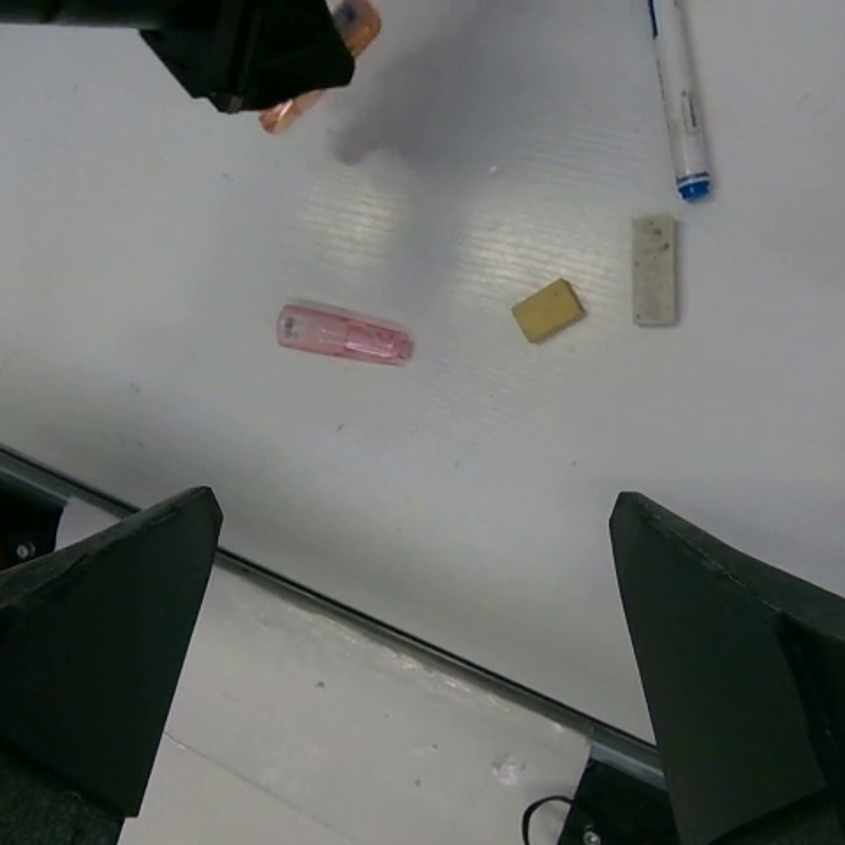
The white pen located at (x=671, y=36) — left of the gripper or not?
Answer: nope
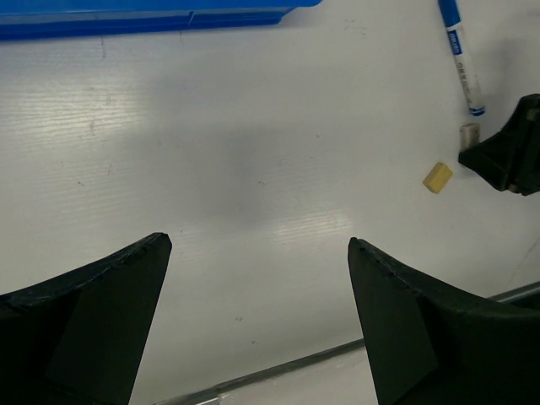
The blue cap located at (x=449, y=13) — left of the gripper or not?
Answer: nope
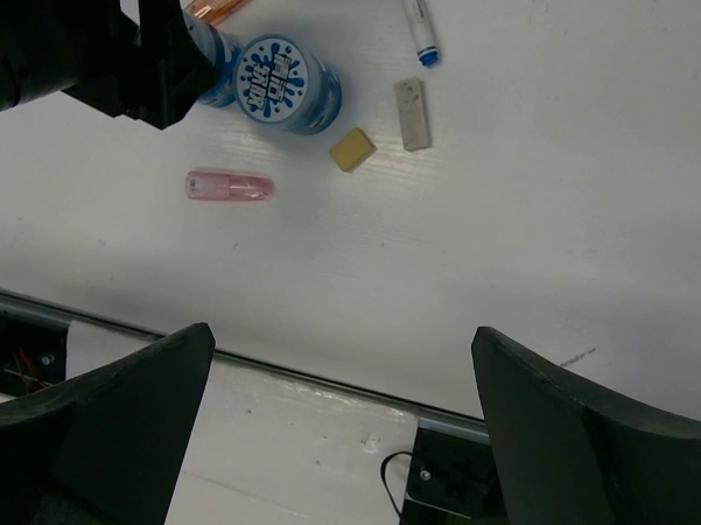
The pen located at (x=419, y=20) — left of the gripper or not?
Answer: nope
